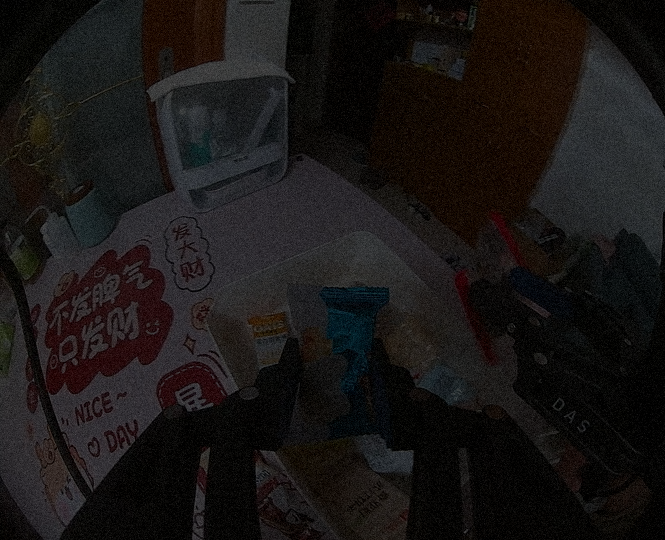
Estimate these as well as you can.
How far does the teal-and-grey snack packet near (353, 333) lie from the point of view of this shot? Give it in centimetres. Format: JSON {"answer_cm": 11.2}
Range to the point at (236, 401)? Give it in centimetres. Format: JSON {"answer_cm": 7.2}
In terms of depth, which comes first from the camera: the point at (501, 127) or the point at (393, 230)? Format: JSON {"answer": "point at (393, 230)"}
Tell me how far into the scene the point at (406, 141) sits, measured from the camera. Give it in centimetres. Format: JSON {"answer_cm": 169.7}
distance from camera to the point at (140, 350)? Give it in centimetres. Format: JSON {"answer_cm": 28.7}
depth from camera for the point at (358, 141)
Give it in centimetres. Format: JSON {"answer_cm": 267.6}
